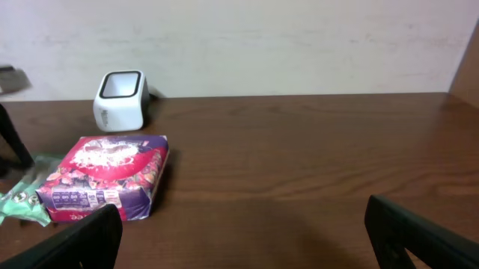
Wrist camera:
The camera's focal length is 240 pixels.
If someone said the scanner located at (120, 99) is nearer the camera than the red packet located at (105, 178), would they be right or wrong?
wrong
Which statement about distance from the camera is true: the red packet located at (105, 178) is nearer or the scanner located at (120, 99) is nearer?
the red packet is nearer
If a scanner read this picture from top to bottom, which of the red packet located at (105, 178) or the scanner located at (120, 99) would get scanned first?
the scanner
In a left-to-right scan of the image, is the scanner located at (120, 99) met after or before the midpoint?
before
